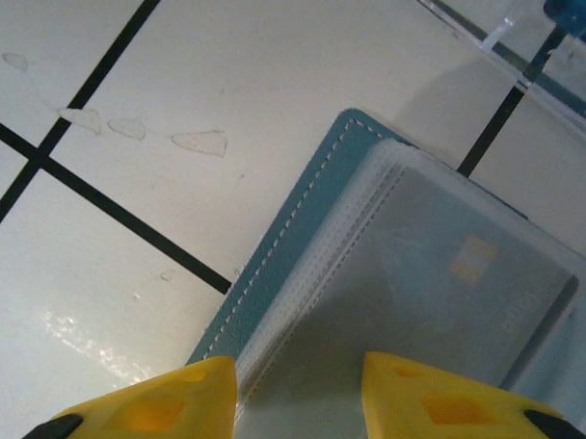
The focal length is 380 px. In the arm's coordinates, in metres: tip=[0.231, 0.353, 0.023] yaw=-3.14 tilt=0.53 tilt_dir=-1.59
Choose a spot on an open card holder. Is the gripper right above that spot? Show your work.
Open card holder: at (271, 260)
Where the gripper would land: (298, 374)
Error right in the picture ≈ -0.006 m
Error up in the picture ≈ 0.028 m
Picture right, in the arm's axes = (cos(yaw), sin(yaw)) = (cos(-3.14), sin(-3.14)) = (-1.000, -0.002)
Picture up, in the arm's axes = (-sin(yaw), cos(yaw)) = (0.002, -1.000)
Move = error right · picture right + error up · picture up = -0.006 · (-1.000, -0.002) + 0.028 · (0.002, -1.000) = (0.006, -0.028) m
Goal = tip + move = (0.231, 0.353) + (0.006, -0.028) = (0.237, 0.325) m
Length of the move = √(0.006² + (-0.028)²) = 0.029 m
Lined up (within 0.02 m)? 0.029 ≥ 0.02, so no
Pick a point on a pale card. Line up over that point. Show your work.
Pale card: at (464, 289)
Where the gripper would land: (298, 374)
Error right in the picture ≈ 0.042 m
Error up in the picture ≈ 0.020 m
Picture right, in the arm's axes = (cos(yaw), sin(yaw)) = (cos(-3.14), sin(-3.14)) = (-1.000, -0.002)
Picture up, in the arm's axes = (-sin(yaw), cos(yaw)) = (0.002, -1.000)
Move = error right · picture right + error up · picture up = 0.042 · (-1.000, -0.002) + 0.020 · (0.002, -1.000) = (-0.042, -0.020) m
Goal = tip + move = (0.231, 0.353) + (-0.042, -0.020) = (0.189, 0.333) m
Length of the move = √((-0.042)² + (-0.020)²) = 0.047 m
Lined up to begin with (within 0.02 m)? 0.047 ≥ 0.02, so no
